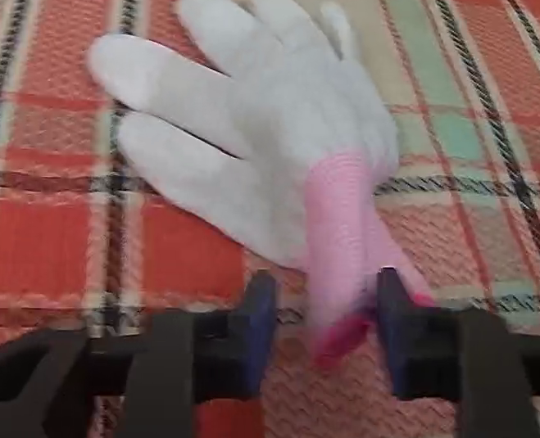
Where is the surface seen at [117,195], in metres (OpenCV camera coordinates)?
(-0.050, -0.007, 0.197)

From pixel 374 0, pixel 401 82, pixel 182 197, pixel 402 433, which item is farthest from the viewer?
pixel 374 0

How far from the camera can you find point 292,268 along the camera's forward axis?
0.19m

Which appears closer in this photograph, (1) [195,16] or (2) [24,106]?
(2) [24,106]

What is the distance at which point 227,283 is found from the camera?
18.5cm

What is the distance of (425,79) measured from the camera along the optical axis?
25.0 centimetres

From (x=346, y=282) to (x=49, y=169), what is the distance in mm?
110

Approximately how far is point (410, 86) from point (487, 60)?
1.96 inches

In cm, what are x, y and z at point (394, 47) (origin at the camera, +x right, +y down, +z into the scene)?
(5.5, -7.6, 25.9)

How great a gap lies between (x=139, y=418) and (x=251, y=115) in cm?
13.7

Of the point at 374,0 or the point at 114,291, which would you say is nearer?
the point at 114,291

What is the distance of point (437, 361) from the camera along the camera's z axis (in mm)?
101

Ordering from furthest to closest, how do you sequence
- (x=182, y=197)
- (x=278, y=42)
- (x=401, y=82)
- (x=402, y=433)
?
1. (x=401, y=82)
2. (x=278, y=42)
3. (x=182, y=197)
4. (x=402, y=433)

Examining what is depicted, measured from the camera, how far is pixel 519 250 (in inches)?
8.16

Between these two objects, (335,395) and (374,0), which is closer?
(335,395)

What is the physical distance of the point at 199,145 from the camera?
0.658ft

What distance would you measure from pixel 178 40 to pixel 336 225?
12.5 centimetres

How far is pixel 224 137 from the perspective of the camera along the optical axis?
0.20 meters

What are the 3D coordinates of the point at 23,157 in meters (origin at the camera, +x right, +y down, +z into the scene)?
(-0.086, -0.019, 0.198)

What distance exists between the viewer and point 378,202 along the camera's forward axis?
0.21 meters

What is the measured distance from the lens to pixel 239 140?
198mm

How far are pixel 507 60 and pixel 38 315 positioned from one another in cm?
23.3

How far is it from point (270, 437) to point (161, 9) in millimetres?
183
